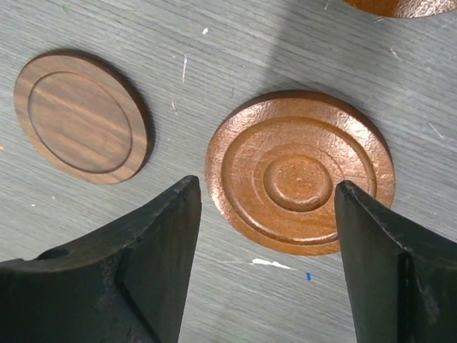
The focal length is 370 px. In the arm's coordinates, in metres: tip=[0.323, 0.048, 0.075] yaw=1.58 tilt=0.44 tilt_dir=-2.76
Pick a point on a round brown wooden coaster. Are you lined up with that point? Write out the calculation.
Round brown wooden coaster: pixel (80, 107)
Spot straight below the gripper: (286, 128)
Offset right in the image ≈ -0.126 m
Offset up in the image ≈ 0.002 m
Image right, in the arm's axes = (cos(yaw), sin(yaw)) = (cos(1.58), sin(1.58)) = (-0.009, 1.000)
Image up, in the arm's axes = (-sin(yaw), cos(yaw)) = (-1.000, -0.009)
Move = offset right * image right + offset up * image up = -0.126 * (-0.009, 1.000) + 0.002 * (-1.000, -0.009) = (-0.001, -0.126) m
Target = tip + move = (0.323, 0.048) + (-0.001, -0.126) = (0.322, -0.078) m
Length of the move = sqrt((-0.001)^2 + (-0.126)^2) = 0.126 m
Lined up (within 0.02 m)? 0.126 >= 0.02, so no
